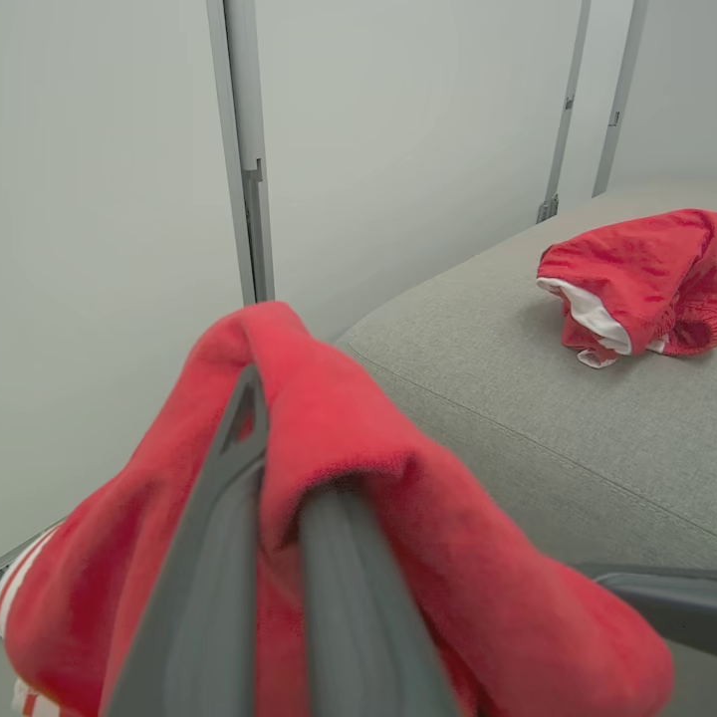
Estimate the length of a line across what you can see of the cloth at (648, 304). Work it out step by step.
Physical size ≈ 12.7 cm
Edge pixels: (631, 221), (658, 352)
Size in the image = √((658 - 631)² + (352 - 221)²) = 134 px
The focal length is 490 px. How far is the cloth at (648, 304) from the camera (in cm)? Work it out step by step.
Distance = focal length · physical size / size in the image = 490 · 12.7 / 134 = 46.4 cm
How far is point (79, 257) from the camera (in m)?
0.599
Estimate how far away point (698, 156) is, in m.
1.130
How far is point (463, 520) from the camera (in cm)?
7.4
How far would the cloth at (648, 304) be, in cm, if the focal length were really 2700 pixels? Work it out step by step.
Distance = focal length · physical size / size in the image = 2700 · 12.7 / 134 = 255.9 cm
